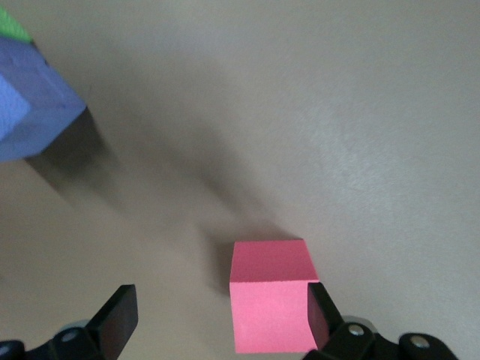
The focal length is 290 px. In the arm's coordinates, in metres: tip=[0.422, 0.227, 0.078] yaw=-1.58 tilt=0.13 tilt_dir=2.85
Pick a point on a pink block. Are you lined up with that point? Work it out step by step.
Pink block: pixel (272, 271)
Going straight down, the gripper lands at: (231, 228)
Gap right in the image ≈ 0.031 m
Gap up in the image ≈ -0.013 m
Image right, in the arm's axes = (cos(yaw), sin(yaw)) = (cos(-1.58), sin(-1.58)) = (-0.009, -1.000)
Image up, in the arm's axes = (-sin(yaw), cos(yaw)) = (1.000, -0.009)
Move = gap right * image right + gap up * image up = 0.031 * (-0.009, -1.000) + (-0.013) * (1.000, -0.009) = (-0.013, -0.031) m
Target = tip + move = (0.422, 0.227) + (-0.013, -0.031) = (0.409, 0.196) m
Distance to move = sqrt((-0.013)^2 + (-0.031)^2) = 0.034 m
Lined up (within 0.02 m)? 0.034 >= 0.02, so no
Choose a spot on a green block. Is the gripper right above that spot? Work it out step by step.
Green block: pixel (19, 34)
Going straight down, the gripper lands at: (231, 228)
Gap right in the image ≈ -0.149 m
Gap up in the image ≈ 0.152 m
Image right, in the arm's axes = (cos(yaw), sin(yaw)) = (cos(-1.58), sin(-1.58)) = (-0.009, -1.000)
Image up, in the arm's axes = (-sin(yaw), cos(yaw)) = (1.000, -0.009)
Move = gap right * image right + gap up * image up = -0.149 * (-0.009, -1.000) + 0.152 * (1.000, -0.009) = (0.153, 0.148) m
Target = tip + move = (0.422, 0.227) + (0.153, 0.148) = (0.575, 0.375) m
Distance to move = sqrt(0.153^2 + 0.148^2) = 0.213 m
Lined up (within 0.02 m)? 0.213 >= 0.02, so no
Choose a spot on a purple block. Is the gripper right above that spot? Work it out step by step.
Purple block: pixel (39, 104)
Going straight down, the gripper lands at: (231, 228)
Gap right in the image ≈ -0.111 m
Gap up in the image ≈ 0.102 m
Image right, in the arm's axes = (cos(yaw), sin(yaw)) = (cos(-1.58), sin(-1.58)) = (-0.009, -1.000)
Image up, in the arm's axes = (-sin(yaw), cos(yaw)) = (1.000, -0.009)
Move = gap right * image right + gap up * image up = -0.111 * (-0.009, -1.000) + 0.102 * (1.000, -0.009) = (0.103, 0.110) m
Target = tip + move = (0.422, 0.227) + (0.103, 0.110) = (0.525, 0.337) m
Distance to move = sqrt(0.103^2 + 0.110^2) = 0.151 m
Lined up (within 0.02 m)? 0.151 >= 0.02, so no
